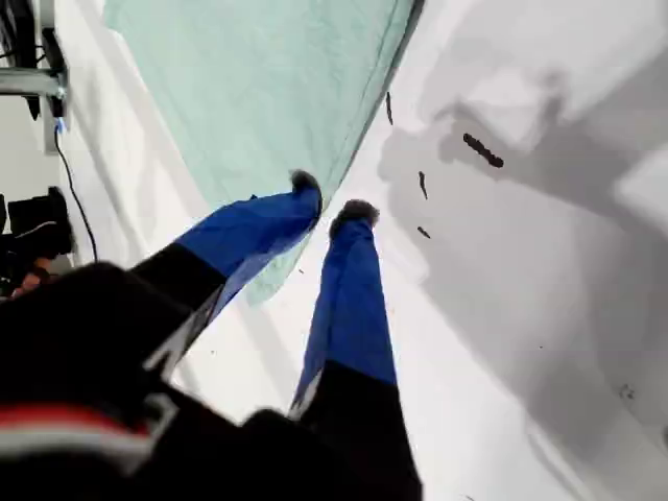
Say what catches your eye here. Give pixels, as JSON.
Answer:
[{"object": "tshirt", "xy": [262, 85]}]

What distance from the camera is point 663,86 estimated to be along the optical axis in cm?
10.1
